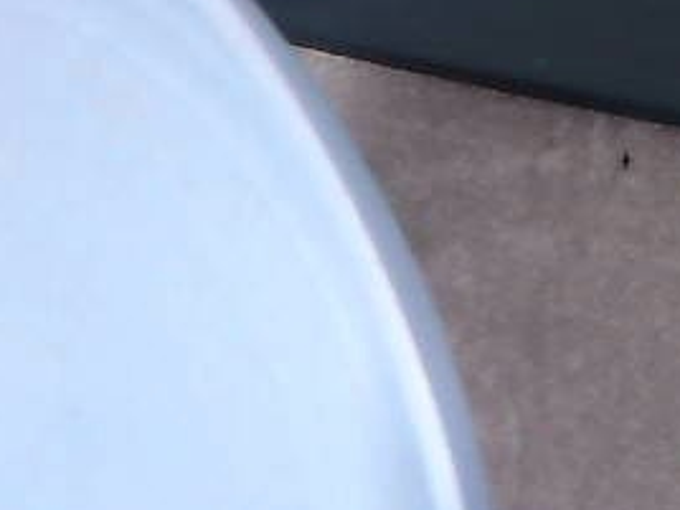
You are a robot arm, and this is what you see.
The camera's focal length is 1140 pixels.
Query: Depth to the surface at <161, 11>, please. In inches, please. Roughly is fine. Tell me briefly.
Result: The camera sees the surface at <161, 11> at a depth of 6 inches.
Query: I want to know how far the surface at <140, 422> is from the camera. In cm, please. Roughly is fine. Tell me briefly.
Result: In camera coordinates, the surface at <140, 422> has a depth of 17 centimetres.
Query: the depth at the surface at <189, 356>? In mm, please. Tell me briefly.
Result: Seen from the camera, the surface at <189, 356> lies at a depth of 163 millimetres.
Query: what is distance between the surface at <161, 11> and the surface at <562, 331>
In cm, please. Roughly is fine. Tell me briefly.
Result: The distance of the surface at <161, 11> from the surface at <562, 331> is about 20 centimetres.
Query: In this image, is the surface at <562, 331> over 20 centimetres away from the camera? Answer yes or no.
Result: yes
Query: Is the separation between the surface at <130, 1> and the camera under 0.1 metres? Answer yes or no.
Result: no
